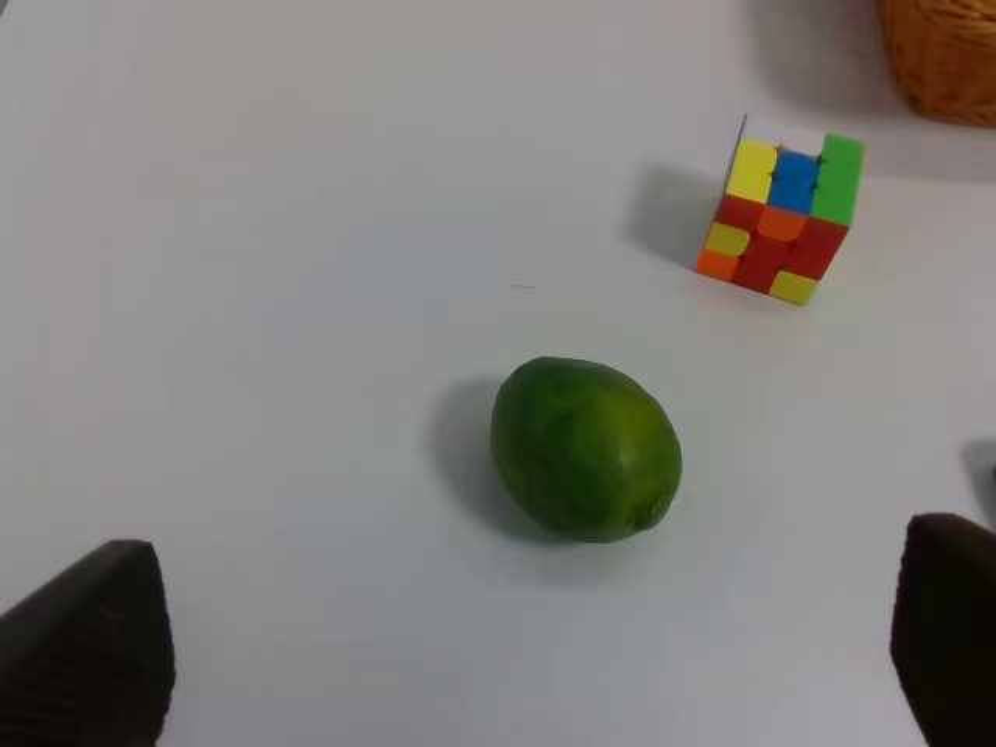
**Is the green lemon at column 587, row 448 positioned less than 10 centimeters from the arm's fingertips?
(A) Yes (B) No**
B

